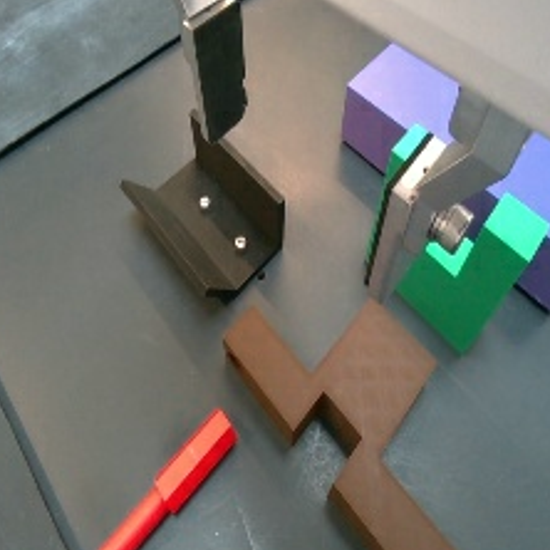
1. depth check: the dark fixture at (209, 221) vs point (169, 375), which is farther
the dark fixture at (209, 221)
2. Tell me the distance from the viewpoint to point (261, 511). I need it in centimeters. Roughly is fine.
~26 centimeters
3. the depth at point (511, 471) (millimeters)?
~273 millimeters
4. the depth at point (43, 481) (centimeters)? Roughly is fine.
~27 centimeters
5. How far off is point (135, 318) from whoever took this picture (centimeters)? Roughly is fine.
~32 centimeters
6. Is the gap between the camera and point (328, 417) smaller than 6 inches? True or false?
false
